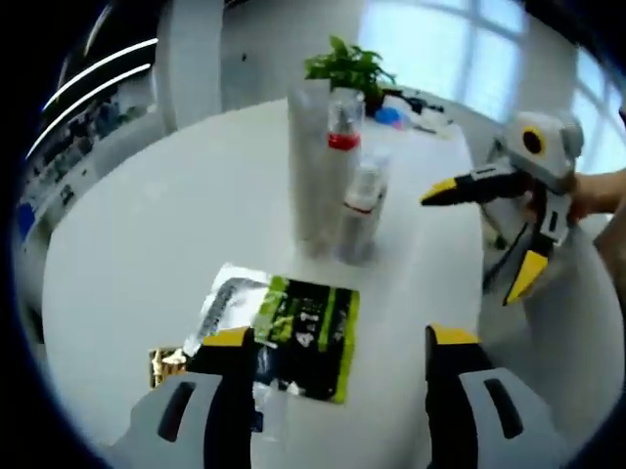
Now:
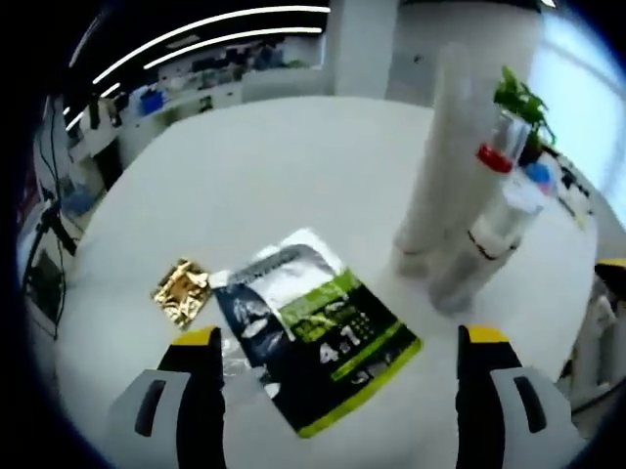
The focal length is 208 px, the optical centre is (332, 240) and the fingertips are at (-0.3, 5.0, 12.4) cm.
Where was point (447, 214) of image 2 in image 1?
[322, 198]
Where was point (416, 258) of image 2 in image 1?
[314, 238]
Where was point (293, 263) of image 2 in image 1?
[234, 296]
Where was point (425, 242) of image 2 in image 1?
[315, 225]
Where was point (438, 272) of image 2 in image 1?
[335, 239]
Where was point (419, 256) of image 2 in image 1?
[315, 236]
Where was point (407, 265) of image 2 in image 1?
[311, 247]
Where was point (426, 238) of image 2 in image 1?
[314, 222]
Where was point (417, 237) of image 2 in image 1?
[308, 224]
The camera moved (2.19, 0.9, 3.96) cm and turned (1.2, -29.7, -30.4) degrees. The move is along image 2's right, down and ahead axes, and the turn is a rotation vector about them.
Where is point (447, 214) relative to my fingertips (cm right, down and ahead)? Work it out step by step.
In image 1: (322, 198)
Lens distortion: too large to triangulate
Depth ≈ 13.6 cm
Right of the camera ≈ 8.4 cm
Down from the camera ≈ -1.9 cm
From the fingertips = (right, down, depth) - fingertips = (8.4, -1.9, 13.6) - (-0.3, 5.0, 12.4) = (8.7, -6.9, 1.2) cm
If I closed now, would that point be between the fingertips? no
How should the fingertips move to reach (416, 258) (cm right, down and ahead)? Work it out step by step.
In image 1: (314, 238)
Lens distortion: small
Without the rotation = (314, 238) rotated by (-1.2, 29.7, 30.4) degrees = (425, 263)
Shift in x = 425 - 416 = 9 px, too small to triangulate
Depth ≈ 16.8 cm
Right of the camera ≈ 7.1 cm
Down from the camera ≈ 1.5 cm
From the fingertips = (right, down, depth) - fingertips = (7.1, 1.5, 16.8) - (-0.3, 5.0, 12.4) = (7.4, -3.5, 4.4) cm
If I closed now, would that point be between the fingertips? no
